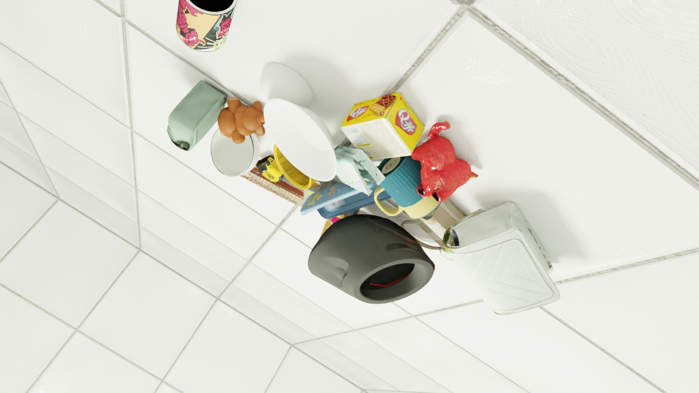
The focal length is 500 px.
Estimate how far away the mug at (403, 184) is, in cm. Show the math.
Opposite edges: (374, 202), (439, 202)
Actual span ≈ 11.6 cm
Apparent span = 439 - 374 = 65 px
Distance = focal length × actual span / apparent span = 500 × 11.6 / 65 = 89.2 cm
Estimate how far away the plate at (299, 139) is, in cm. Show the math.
Opposite edges: (269, 99), (335, 176)
Actual span ≈ 17.8 cm
Apparent span = √((335 - 269)² + (176 - 99)²) = 101 px
Distance = focal length × actual span / apparent span = 500 × 17.8 / 101 = 88.1 cm
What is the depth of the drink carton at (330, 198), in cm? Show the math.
Opposite edges: (301, 213), (359, 190)
Actual span ≈ 13.9 cm
Apparent span = √((359 - 301)² + (213 - 190)²) = 62 px
Distance = focal length × actual span / apparent span = 500 × 13.9 / 62 = 112.1 cm
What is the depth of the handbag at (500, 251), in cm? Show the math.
Opposite edges: (474, 212), (528, 310)
Actual span ≈ 20.1 cm
Apparent span = √((528 - 474)² + (310 - 212)²) = 112 px
Distance = focal length × actual span / apparent span = 500 × 20.1 / 112 = 89.7 cm
